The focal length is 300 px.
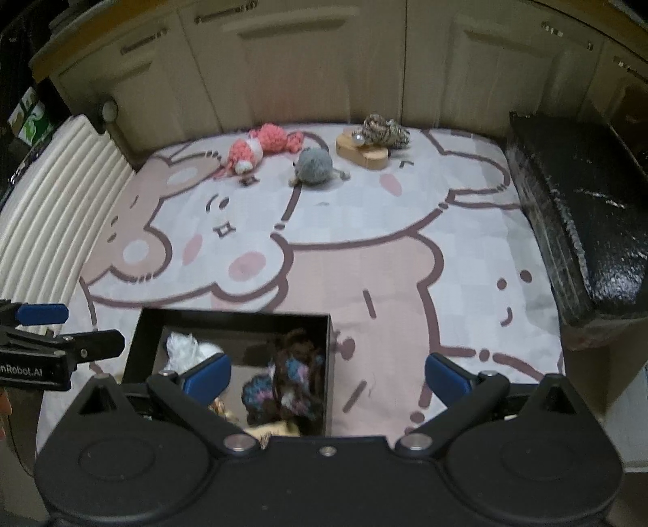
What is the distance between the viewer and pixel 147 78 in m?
0.357

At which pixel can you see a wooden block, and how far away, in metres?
[363,154], 0.411 metres

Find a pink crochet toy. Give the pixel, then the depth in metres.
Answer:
(259, 150), 0.423 metres

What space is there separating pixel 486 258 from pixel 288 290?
23.4cm

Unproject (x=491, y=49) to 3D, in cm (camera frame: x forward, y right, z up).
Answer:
(29.7, 23.5, 34.4)

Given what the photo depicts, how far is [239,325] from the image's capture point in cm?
27.1

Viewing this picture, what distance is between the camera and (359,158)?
41.7 cm

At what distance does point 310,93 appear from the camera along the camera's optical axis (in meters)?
0.417

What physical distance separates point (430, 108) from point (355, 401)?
0.463 meters

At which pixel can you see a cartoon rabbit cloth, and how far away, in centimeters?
(365, 251), 34.0 centimeters

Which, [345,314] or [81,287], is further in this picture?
[81,287]

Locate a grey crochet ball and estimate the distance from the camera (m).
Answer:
(314,166), 0.378 m

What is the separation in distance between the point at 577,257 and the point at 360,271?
246 mm

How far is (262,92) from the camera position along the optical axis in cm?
41.7

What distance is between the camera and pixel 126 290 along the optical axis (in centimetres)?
34.3

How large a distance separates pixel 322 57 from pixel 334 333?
15.35 inches

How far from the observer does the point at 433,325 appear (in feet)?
0.941

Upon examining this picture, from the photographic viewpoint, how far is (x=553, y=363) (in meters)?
0.249

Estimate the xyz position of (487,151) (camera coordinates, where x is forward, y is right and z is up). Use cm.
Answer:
(43.1, 26.4, 22.2)

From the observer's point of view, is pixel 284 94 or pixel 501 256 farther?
pixel 284 94

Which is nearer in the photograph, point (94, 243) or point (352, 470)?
point (352, 470)
